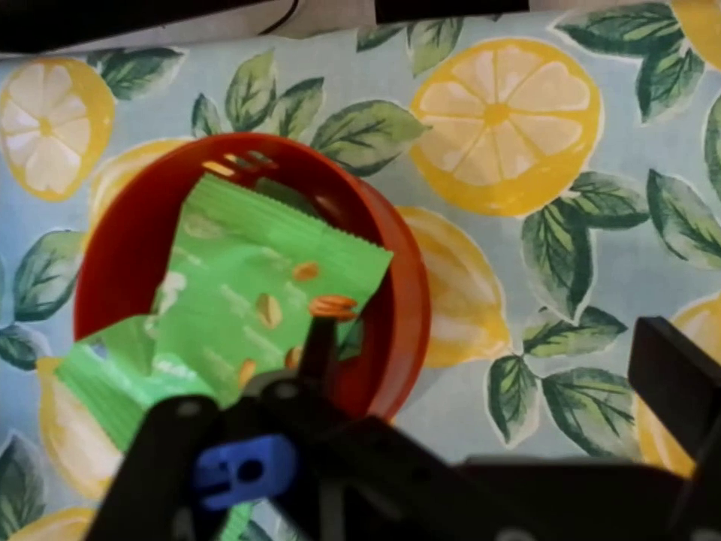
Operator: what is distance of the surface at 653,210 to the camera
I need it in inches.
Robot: Its depth is about 8.3 inches.
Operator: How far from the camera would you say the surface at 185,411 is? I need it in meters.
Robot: 0.107 meters from the camera.
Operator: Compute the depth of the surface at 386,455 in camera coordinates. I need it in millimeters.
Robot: Somewhere near 88 millimeters.
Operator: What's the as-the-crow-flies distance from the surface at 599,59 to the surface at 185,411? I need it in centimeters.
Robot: My estimate is 20.7 centimeters.
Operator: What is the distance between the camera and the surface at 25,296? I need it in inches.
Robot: Roughly 11.7 inches from the viewpoint.
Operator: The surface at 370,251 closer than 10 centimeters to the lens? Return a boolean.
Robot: False
